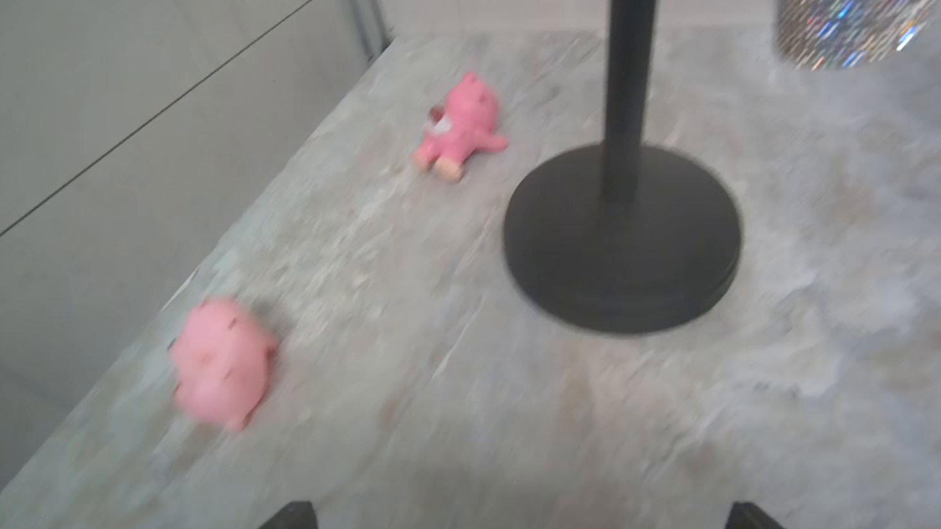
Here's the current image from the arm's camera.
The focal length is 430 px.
### Compute the distance from the fingertips to the black stand at [623, 226].
13 cm

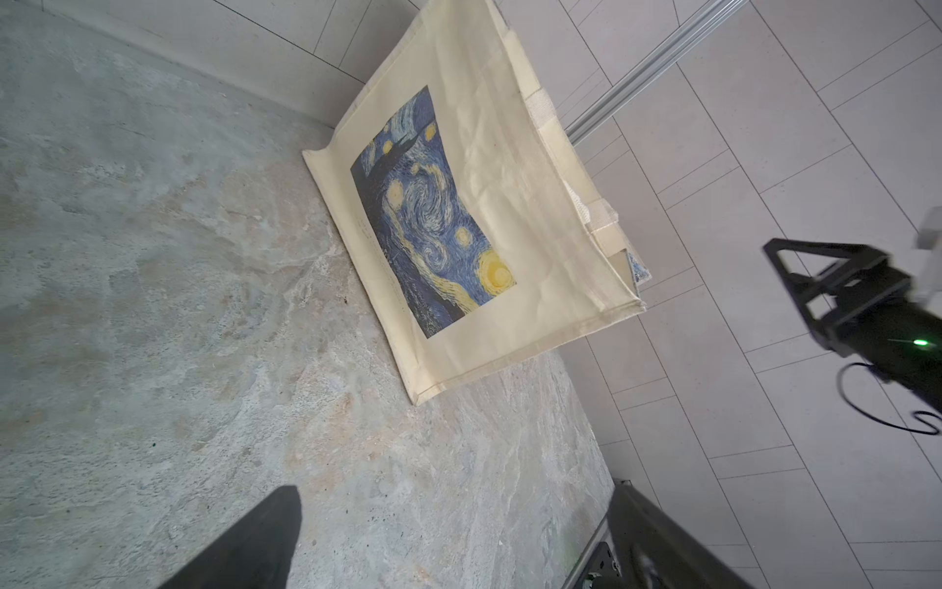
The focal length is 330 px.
### Compute the distance from the fingertips to the canvas bag at [498, 264].
22 cm

